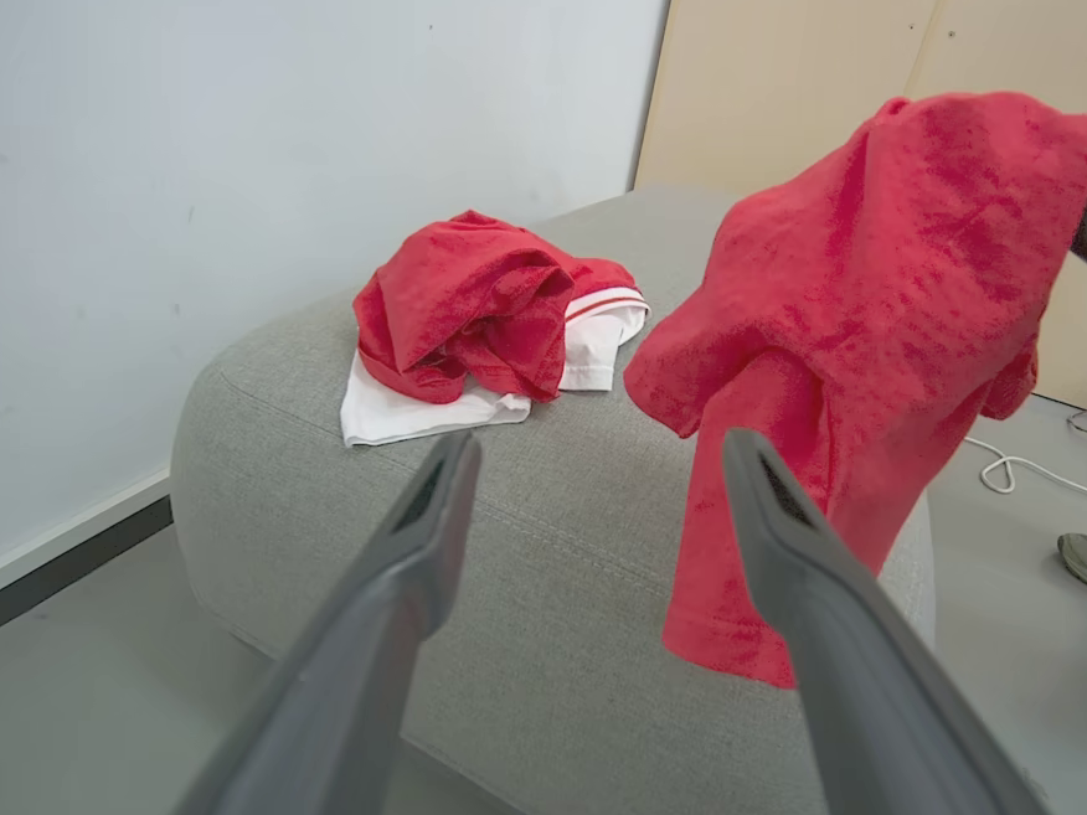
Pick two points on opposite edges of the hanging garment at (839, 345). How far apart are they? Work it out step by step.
Physical size ≈ 11.3 cm
Opposite edges: (713, 242), (959, 443)
Size in pixels = sqrt((959 - 713)^2 + (443 - 242)^2) = 318 px
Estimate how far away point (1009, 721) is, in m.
0.666
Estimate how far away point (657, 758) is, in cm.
34.2
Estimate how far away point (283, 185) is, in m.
0.694
